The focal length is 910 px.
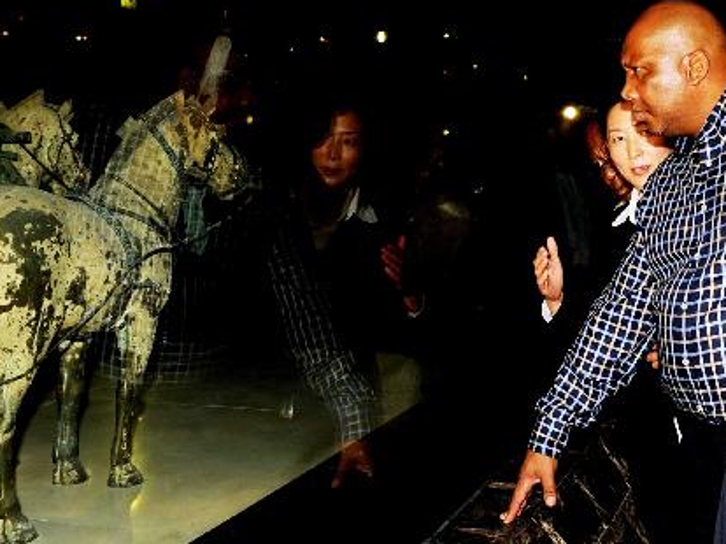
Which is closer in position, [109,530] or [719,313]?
[719,313]

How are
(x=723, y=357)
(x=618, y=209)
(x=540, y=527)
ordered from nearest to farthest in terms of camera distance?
(x=723, y=357), (x=540, y=527), (x=618, y=209)

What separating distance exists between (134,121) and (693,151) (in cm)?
238

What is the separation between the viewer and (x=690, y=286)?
101 inches

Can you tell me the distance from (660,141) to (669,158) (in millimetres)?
551

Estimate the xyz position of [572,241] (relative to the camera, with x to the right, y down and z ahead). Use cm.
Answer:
(145, -21, 623)

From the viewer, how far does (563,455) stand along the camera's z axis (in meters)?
4.34

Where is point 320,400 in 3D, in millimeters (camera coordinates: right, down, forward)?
(-261, 787, 5559)

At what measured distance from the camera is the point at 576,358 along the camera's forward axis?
3.01 metres

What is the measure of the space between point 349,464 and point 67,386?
1375 mm

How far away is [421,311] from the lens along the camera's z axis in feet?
17.2

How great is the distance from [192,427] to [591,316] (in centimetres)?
297

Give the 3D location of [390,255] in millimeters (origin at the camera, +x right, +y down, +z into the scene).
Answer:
(142, -86, 4717)

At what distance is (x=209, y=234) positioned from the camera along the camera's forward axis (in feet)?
14.1

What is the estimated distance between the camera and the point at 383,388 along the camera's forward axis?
570 cm

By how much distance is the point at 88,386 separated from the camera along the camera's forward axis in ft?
16.2

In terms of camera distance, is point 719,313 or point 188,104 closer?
point 719,313

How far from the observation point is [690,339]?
99.2 inches

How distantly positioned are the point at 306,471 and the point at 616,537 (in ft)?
5.22

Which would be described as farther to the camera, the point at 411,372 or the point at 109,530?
the point at 411,372

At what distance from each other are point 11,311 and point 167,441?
1880 millimetres

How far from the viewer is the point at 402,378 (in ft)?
19.5

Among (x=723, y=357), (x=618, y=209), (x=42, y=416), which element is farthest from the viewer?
(x=42, y=416)
